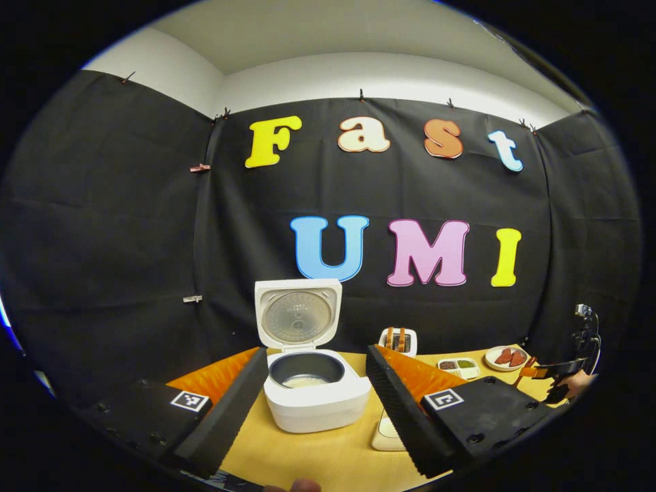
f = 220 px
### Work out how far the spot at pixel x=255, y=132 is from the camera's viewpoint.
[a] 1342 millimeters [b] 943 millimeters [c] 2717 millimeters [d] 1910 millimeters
b

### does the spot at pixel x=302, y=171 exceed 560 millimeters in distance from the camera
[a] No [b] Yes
b

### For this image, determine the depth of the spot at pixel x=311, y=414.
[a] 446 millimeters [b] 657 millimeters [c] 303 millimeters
c

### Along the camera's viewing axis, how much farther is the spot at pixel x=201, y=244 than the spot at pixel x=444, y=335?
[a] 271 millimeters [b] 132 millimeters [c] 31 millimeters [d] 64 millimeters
b

